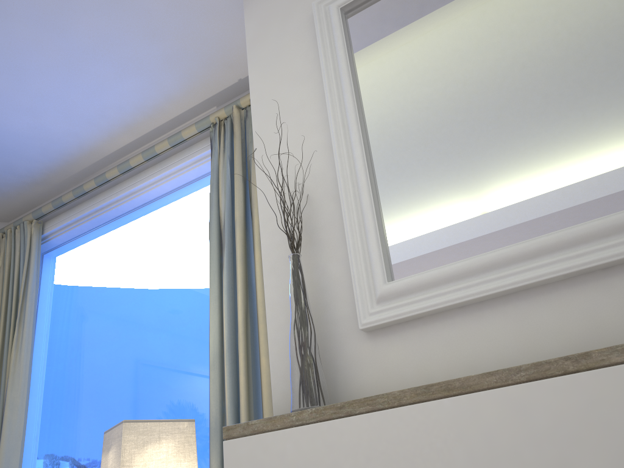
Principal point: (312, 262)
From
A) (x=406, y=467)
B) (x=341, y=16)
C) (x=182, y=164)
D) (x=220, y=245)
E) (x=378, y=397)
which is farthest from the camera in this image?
(x=182, y=164)

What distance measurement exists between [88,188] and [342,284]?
1.68 meters

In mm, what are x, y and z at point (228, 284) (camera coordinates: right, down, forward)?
(-275, 70, 1786)

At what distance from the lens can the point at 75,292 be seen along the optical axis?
2502 mm

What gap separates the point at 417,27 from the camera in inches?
50.7

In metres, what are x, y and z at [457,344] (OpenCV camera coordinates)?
(0.28, 0.15, 1.02)

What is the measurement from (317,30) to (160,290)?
1.23m

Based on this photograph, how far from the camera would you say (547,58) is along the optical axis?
3.56 ft

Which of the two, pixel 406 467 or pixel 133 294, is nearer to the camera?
pixel 406 467

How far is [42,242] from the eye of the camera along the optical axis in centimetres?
267

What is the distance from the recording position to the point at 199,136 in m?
2.24

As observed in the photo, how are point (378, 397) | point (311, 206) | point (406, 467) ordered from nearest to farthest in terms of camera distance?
point (406, 467) → point (378, 397) → point (311, 206)

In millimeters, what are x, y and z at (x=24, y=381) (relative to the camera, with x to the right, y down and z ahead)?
(-1243, 510, 2329)

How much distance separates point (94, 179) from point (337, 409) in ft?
6.08

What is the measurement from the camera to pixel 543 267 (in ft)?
3.12

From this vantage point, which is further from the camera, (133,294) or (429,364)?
(133,294)

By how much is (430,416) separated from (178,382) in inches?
51.5

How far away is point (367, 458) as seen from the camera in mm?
940

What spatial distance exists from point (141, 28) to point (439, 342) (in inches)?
58.8

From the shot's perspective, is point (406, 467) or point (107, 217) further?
point (107, 217)

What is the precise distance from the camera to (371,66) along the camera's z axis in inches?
52.2

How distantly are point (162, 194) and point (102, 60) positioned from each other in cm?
62

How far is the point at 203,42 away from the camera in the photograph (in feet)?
6.31
